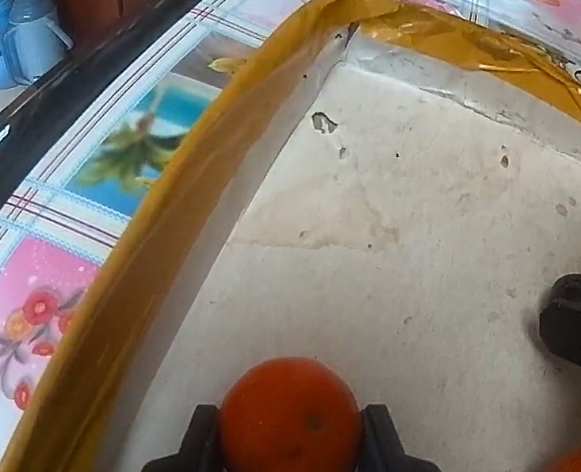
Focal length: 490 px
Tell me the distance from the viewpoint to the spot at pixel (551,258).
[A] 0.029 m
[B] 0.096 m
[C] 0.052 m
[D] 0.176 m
D
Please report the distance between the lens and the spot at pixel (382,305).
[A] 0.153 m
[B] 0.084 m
A
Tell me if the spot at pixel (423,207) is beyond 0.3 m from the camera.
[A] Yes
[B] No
B
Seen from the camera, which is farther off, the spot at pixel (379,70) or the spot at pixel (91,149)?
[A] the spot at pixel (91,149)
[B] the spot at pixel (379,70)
B
